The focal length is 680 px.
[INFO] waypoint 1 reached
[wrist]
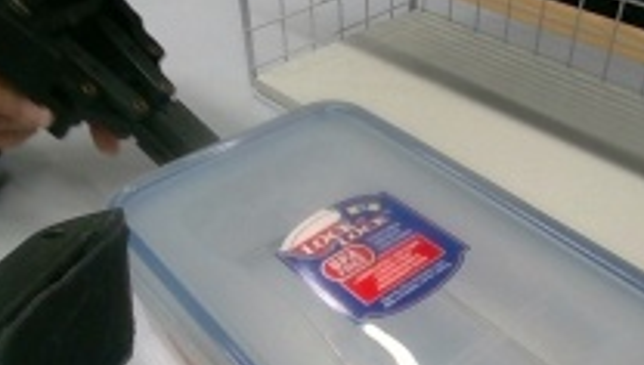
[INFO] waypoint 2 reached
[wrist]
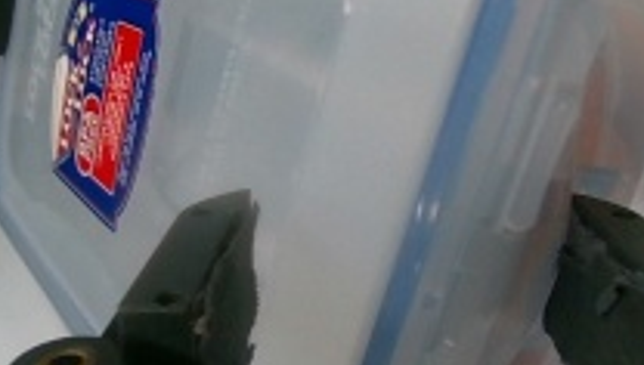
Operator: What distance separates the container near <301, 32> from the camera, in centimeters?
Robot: 10.6 cm
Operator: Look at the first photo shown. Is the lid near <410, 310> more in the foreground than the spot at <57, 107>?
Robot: Yes
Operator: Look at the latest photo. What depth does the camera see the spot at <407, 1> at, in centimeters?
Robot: 8.6 cm
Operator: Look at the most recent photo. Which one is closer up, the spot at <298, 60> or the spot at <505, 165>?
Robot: The spot at <505, 165>
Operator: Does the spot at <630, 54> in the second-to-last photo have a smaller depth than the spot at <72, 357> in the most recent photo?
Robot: No
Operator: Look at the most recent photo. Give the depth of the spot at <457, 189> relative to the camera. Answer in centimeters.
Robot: 7.9 cm
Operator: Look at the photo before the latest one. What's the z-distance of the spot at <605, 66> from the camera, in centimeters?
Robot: 43.5 cm
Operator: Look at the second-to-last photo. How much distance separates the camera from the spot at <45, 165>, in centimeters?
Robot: 39.4 cm
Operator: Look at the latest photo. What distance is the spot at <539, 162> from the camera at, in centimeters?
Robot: 8.1 cm
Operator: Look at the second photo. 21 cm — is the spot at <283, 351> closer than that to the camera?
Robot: Yes
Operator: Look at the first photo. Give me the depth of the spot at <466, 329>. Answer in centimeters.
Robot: 20.4 cm
